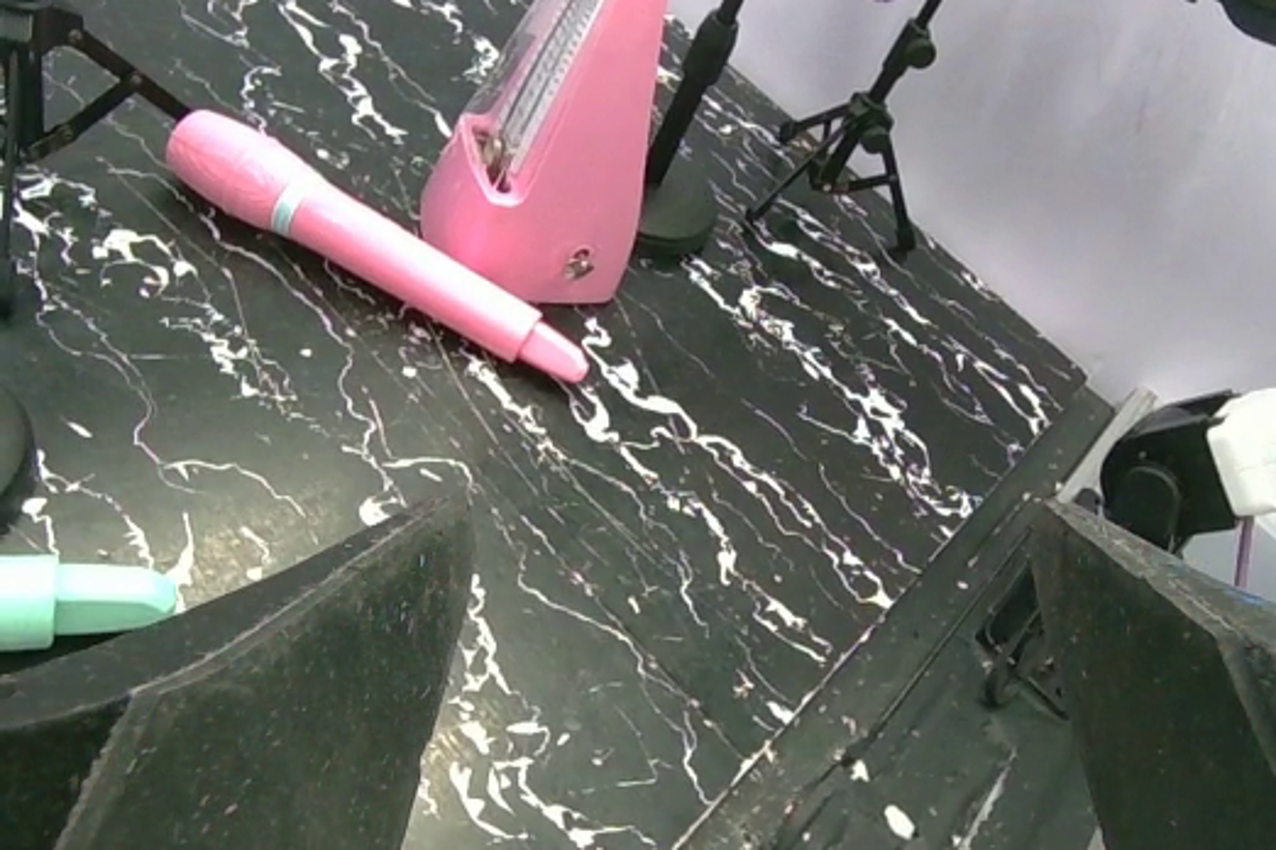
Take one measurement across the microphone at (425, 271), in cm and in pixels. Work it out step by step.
Actual size ≈ 22.9 cm
Edges: (174, 135), (584, 358)
Apparent size = √((584 - 174)² + (358 - 135)²) = 467 px
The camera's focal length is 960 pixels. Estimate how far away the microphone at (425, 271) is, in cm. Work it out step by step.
Distance = focal length · actual size / apparent size = 960 · 22.9 / 467 = 47.1 cm
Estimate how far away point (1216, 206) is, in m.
0.74
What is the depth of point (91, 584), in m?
0.33
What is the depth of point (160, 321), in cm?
43.9
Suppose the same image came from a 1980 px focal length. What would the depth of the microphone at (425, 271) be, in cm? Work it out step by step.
Distance = focal length · actual size / apparent size = 1980 · 22.9 / 467 = 97.1 cm
